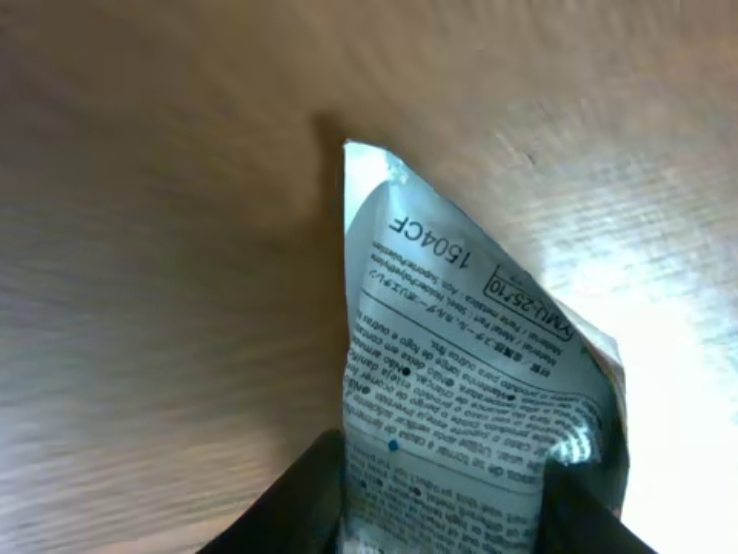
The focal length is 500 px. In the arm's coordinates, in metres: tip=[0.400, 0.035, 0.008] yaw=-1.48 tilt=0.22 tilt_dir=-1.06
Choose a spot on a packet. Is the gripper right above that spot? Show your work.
Packet: pixel (483, 393)
Going straight down, the gripper lands at: (428, 458)
Gap right in the picture ≈ 0.007 m
Gap up in the picture ≈ 0.020 m
Picture right, in the arm's axes = (cos(yaw), sin(yaw)) = (cos(-1.48), sin(-1.48)) = (0.091, -0.996)
Picture up, in the arm's axes = (-sin(yaw), cos(yaw)) = (0.996, 0.091)
Move = gap right * picture right + gap up * picture up = 0.007 * (0.091, -0.996) + 0.020 * (0.996, 0.091) = (0.021, -0.005) m
Target = tip + move = (0.400, 0.035) + (0.021, -0.005) = (0.421, 0.030) m
Length of the move = sqrt(0.021^2 + (-0.005)^2) = 0.022 m
Lined up (within 0.02 m)? 0.022 >= 0.02, so no
